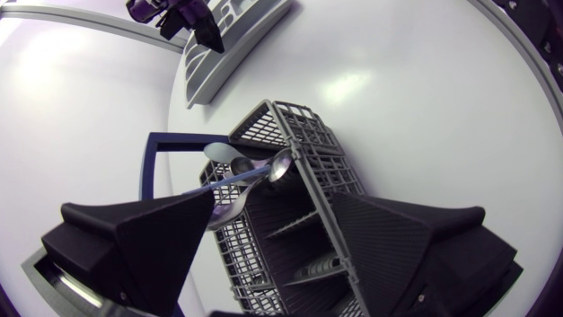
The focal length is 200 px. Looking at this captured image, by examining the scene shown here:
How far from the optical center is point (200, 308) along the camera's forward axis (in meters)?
0.491

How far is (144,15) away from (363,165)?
0.447 metres

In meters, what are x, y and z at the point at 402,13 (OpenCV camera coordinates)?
(0.171, -0.194, 0.188)

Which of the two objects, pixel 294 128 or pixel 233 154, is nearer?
pixel 294 128

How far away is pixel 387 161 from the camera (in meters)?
0.214

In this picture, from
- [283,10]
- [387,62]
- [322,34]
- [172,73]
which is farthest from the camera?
[172,73]

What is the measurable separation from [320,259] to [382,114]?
176 mm

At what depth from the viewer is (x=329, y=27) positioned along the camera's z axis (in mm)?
268

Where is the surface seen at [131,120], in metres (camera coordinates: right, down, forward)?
(-0.609, -0.142, 0.654)

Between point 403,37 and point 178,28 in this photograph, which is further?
point 178,28

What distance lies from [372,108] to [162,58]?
46.19 inches

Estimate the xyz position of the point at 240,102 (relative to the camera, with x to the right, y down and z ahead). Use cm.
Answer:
(-8.6, -11.5, 40.6)

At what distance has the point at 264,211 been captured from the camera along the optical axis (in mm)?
199

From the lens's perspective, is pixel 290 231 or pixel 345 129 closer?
pixel 290 231

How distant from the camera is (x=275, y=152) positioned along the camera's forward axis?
26.1 cm

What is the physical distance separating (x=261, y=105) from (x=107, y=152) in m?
0.692

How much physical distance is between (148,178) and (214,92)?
385mm

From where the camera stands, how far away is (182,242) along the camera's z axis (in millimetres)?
71

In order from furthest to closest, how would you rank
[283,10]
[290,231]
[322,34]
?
[283,10] > [322,34] > [290,231]

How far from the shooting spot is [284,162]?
0.538 ft

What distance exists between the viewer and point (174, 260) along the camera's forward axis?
6.4 centimetres

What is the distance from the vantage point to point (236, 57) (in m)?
0.390

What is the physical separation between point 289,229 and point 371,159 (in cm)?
12.9
